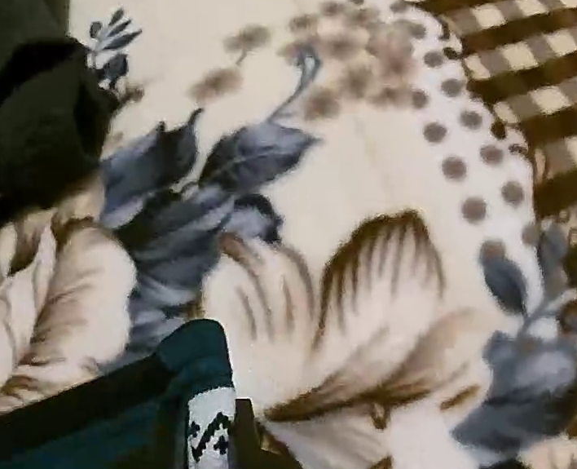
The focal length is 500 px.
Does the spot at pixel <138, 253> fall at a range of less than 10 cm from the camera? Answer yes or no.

no

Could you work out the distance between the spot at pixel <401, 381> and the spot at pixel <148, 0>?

approx. 28.8 cm

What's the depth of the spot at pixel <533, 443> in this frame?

approx. 15.6 cm

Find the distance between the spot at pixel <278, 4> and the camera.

approx. 27.5 cm

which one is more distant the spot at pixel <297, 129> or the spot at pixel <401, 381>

the spot at pixel <297, 129>

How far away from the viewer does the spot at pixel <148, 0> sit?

approx. 31.0 cm

